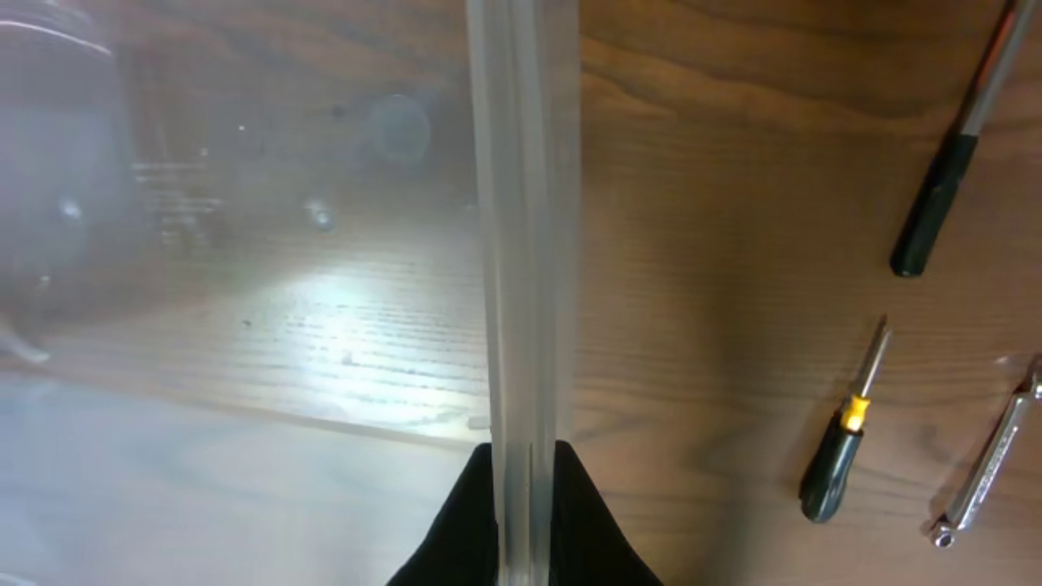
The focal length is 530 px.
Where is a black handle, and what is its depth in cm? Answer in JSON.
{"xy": [950, 165], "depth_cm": 28.5}
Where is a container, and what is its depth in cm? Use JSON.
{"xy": [290, 163], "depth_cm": 25.0}
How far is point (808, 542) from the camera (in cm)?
39.9
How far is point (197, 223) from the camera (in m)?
0.255
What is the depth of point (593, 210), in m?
0.279
